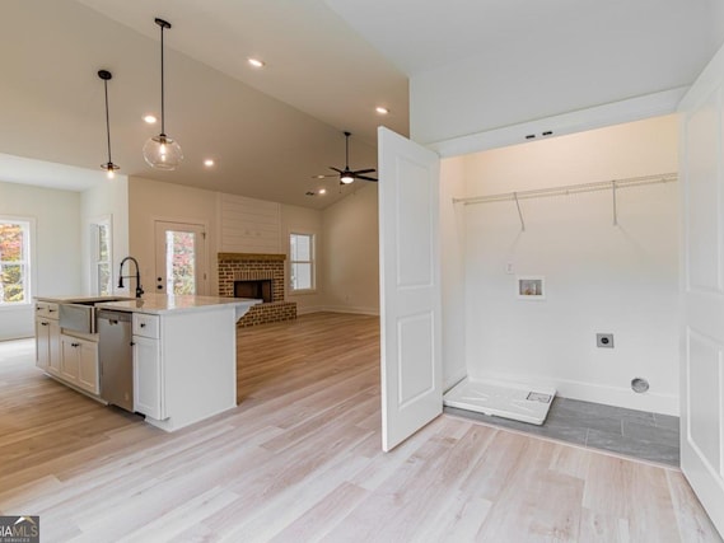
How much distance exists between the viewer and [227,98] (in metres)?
4.63

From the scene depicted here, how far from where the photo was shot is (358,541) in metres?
1.56

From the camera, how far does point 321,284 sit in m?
9.80

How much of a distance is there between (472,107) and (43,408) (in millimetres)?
4310

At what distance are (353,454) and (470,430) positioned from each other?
90cm

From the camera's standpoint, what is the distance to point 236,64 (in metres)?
3.62

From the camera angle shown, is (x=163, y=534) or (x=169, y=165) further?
(x=169, y=165)

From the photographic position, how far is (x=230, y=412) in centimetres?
300

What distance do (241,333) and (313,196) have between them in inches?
147

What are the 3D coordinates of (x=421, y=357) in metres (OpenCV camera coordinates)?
(0.44, 0.63, 2.64)

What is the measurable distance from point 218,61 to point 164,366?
2978 mm

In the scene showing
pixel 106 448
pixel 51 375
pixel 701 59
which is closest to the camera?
pixel 701 59

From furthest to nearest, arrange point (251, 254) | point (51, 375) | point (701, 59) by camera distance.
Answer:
point (251, 254)
point (51, 375)
point (701, 59)

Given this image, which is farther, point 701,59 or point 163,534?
point 701,59

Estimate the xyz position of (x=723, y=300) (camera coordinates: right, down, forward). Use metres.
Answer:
(1.46, 0.12, 1.46)

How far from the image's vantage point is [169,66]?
3866 mm

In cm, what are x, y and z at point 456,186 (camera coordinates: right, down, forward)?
(92, -83, 352)

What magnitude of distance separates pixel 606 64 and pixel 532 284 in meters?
1.81

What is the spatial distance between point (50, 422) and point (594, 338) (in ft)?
14.6

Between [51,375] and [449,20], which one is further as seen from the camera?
[51,375]

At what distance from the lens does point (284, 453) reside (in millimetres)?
2339

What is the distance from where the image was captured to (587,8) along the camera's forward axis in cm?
216

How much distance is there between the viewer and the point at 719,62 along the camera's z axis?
1479 millimetres
